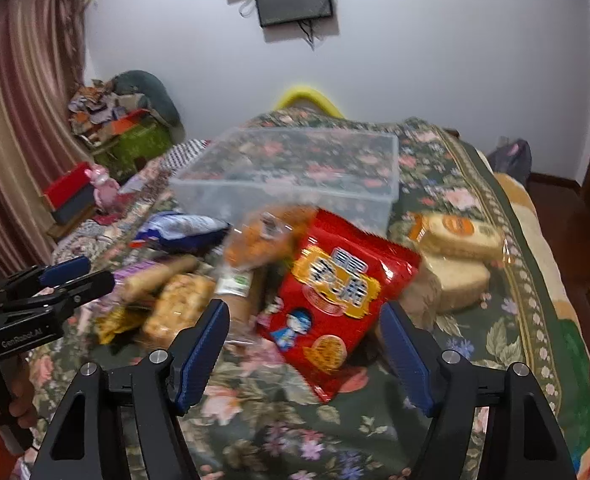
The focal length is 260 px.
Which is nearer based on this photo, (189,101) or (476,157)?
(476,157)

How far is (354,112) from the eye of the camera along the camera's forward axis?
132.6 centimetres

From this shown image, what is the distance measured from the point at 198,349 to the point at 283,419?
0.376 ft

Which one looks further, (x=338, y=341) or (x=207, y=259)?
(x=207, y=259)

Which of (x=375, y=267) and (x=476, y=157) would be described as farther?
(x=476, y=157)

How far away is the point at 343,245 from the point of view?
15.8cm

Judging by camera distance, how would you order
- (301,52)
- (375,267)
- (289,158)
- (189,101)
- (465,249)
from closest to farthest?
(375,267) → (465,249) → (289,158) → (301,52) → (189,101)

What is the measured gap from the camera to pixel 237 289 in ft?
0.622

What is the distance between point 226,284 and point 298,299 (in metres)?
0.061

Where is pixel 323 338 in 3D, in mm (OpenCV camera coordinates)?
(18, 62, 155)

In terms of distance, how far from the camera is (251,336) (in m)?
0.190

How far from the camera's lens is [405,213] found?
11.63 inches

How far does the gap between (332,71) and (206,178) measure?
1.232 m

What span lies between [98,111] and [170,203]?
1.675 m

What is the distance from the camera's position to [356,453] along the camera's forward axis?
0.396ft

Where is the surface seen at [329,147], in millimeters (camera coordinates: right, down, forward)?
(47, -128, 343)

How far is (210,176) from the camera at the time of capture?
349 millimetres

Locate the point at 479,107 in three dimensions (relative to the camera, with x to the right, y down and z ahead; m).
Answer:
(1.049, -0.764, 1.068)

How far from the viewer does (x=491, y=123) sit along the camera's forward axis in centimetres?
110.3

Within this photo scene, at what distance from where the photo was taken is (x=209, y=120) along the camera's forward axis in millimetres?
1532

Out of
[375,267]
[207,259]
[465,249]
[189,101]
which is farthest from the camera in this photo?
[189,101]

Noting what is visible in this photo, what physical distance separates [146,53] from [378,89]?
1553 mm

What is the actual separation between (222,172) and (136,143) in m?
1.388
